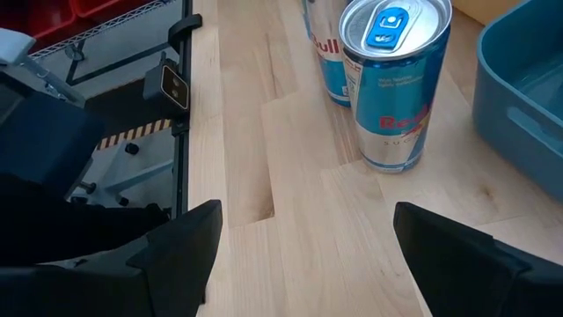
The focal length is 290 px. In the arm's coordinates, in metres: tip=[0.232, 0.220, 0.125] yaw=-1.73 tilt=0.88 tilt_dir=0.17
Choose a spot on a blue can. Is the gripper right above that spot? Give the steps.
Blue can: pixel (393, 31)
Going straight down, the gripper lands at: (358, 255)
Offset right in the image ≈ 0.045 m
Offset up in the image ≈ 0.085 m
Image right, in the arm's axes = (cos(yaw), sin(yaw)) = (cos(-1.73), sin(-1.73)) = (-0.159, -0.987)
Image up, in the arm's axes = (-sin(yaw), cos(yaw)) = (0.987, -0.159)
Move = offset right × image right + offset up × image up = 0.045 × (-0.159, -0.987) + 0.085 × (0.987, -0.159) = (0.077, -0.058) m
Goal = tip + move = (0.232, 0.220) + (0.077, -0.058) = (0.309, 0.162) m
Length of the move = √(0.077² + (-0.058)²) = 0.096 m
Lined up (within 0.02 m)? 0.096 ≥ 0.02, so no
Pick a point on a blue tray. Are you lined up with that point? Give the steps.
Blue tray: pixel (511, 127)
Going straight down, the gripper lands at: (358, 255)
Offset right in the image ≈ 0.110 m
Offset up in the image ≈ 0.067 m
Image right, in the arm's axes = (cos(yaw), sin(yaw)) = (cos(-1.73), sin(-1.73)) = (-0.159, -0.987)
Image up, in the arm's axes = (-sin(yaw), cos(yaw)) = (0.987, -0.159)
Move = offset right × image right + offset up × image up = 0.110 × (-0.159, -0.987) + 0.067 × (0.987, -0.159) = (0.049, -0.119) m
Goal = tip + move = (0.232, 0.220) + (0.049, -0.119) = (0.281, 0.101) m
Length of the move = √(0.049² + (-0.119)²) = 0.129 m
Lined up (within 0.02 m)? 0.129 ≥ 0.02, so no
